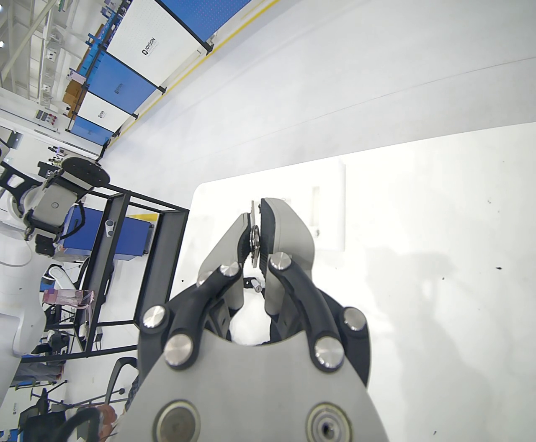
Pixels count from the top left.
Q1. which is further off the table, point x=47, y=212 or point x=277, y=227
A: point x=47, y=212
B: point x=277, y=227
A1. A

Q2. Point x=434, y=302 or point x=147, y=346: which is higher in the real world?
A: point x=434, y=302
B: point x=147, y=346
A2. B

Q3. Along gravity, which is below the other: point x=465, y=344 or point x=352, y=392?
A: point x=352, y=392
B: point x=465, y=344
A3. B

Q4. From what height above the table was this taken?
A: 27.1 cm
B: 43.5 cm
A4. B

